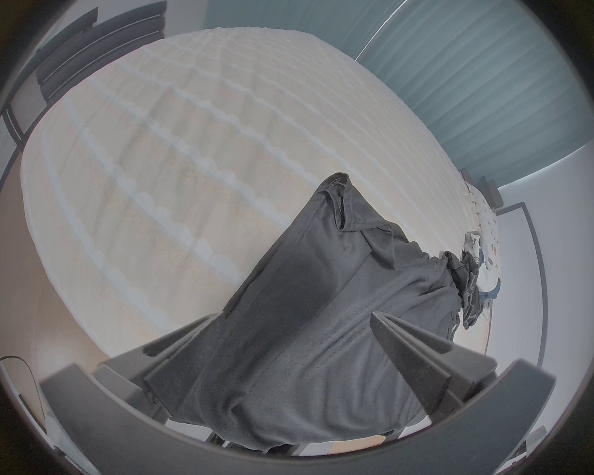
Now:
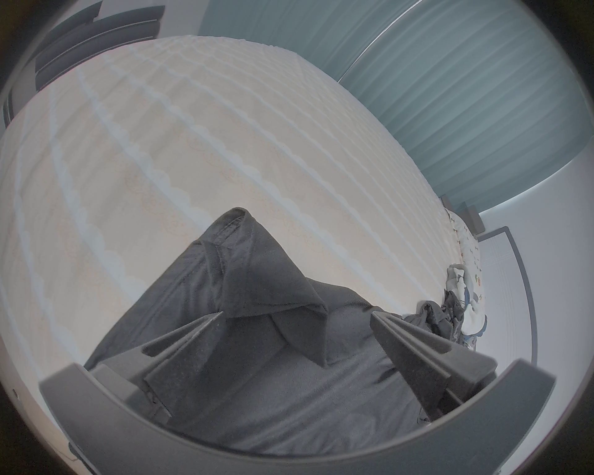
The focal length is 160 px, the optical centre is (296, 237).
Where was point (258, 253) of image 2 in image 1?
[355, 197]
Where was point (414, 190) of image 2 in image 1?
[435, 164]
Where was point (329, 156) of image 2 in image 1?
[370, 138]
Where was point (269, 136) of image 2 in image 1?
[332, 124]
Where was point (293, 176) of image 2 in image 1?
[354, 154]
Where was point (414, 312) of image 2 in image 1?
[437, 256]
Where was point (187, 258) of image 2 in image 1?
[315, 201]
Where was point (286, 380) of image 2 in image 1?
[371, 278]
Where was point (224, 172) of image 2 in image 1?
[316, 151]
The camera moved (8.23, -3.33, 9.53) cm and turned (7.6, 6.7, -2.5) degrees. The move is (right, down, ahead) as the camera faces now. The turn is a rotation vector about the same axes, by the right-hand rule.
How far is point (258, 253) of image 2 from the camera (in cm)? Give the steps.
In image 1: (355, 197)
Lens distortion: small
Without the rotation = (355, 197) rotated by (-7.6, -6.7, 2.5) degrees = (335, 222)
Disparity in x = 335 - 258 = 77 px
Pixels from centre = 335 - 296 = 39 px
Depth = (focal length · move right - pixels from centre · move ahead) / disparity = (160 · 8.23 - 39 · 9.53) / 77 = (1316.8 - 371.67) / 77 = 945.13 / 77 = 12.3 cm
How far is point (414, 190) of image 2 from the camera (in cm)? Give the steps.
In image 1: (435, 164)
Lens distortion: too large to triangulate
Depth ≈ 52.0 cm
